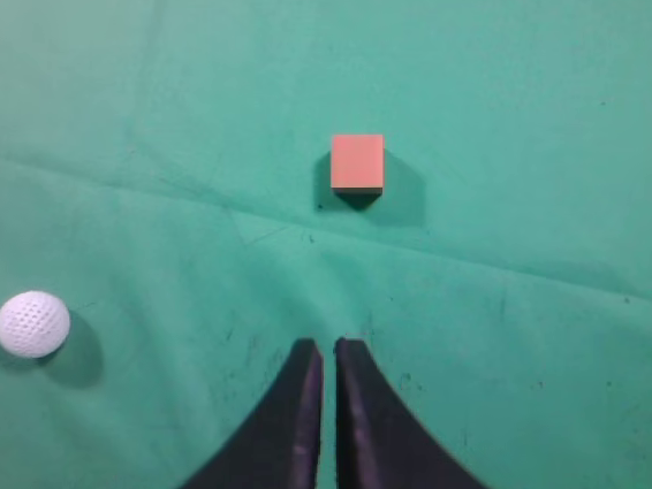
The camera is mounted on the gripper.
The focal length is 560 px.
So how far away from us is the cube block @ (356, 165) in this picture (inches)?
13.3 in
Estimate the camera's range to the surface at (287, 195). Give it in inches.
14.8 in
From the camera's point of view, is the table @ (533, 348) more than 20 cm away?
yes
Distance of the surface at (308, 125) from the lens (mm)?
378 mm
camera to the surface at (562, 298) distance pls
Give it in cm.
35.2 cm
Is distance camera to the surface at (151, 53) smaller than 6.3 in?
no
